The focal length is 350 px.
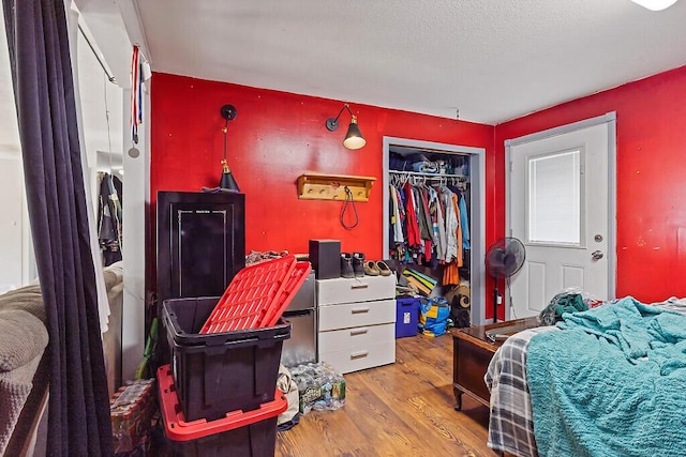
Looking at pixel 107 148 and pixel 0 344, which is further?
pixel 107 148

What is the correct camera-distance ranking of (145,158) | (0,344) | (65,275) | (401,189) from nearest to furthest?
(0,344), (65,275), (145,158), (401,189)

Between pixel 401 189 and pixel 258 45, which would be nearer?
pixel 258 45

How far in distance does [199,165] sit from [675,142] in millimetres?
3543

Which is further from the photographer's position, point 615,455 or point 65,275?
point 615,455

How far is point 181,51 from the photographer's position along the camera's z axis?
2301 mm

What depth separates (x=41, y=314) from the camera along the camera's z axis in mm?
864

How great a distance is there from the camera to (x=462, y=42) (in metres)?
2.13

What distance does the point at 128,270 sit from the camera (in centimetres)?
206

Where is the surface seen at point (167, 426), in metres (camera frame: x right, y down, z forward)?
(-0.54, 0.62, 1.08)

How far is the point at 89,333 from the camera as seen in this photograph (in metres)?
0.95

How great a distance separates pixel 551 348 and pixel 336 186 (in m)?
2.13

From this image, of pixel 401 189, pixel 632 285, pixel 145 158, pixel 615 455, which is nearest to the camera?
pixel 615 455

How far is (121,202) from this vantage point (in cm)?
214

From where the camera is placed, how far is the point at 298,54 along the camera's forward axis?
2.32 metres

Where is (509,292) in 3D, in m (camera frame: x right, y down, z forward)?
(1.78, 0.69, 3.74)

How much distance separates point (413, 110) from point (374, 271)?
1.70m

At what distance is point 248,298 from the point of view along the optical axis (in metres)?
1.36

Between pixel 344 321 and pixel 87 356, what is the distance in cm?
191

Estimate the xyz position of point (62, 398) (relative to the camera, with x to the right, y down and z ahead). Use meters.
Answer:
(-0.65, 0.40, 0.81)

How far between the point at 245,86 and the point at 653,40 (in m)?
2.78

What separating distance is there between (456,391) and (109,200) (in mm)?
2393

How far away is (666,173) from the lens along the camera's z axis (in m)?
2.58
